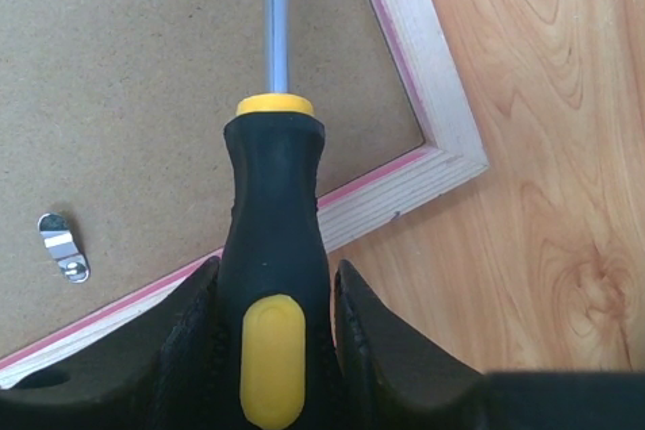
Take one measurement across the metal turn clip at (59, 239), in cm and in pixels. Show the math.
True span: about 2.3 cm
Edges: (46, 213), (80, 281)
Apparent span = sqrt((80 - 46)^2 + (281 - 213)^2) = 76 px
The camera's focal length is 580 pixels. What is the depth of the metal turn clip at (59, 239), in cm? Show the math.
Depth = focal length * true span / apparent span = 580 * 2.3 / 76 = 17.6 cm
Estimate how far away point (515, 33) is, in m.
0.194
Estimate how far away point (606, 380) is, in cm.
3.4
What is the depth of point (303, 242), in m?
0.119
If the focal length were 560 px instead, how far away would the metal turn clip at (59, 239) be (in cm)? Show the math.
Depth = focal length * true span / apparent span = 560 * 2.3 / 76 = 16.9 cm
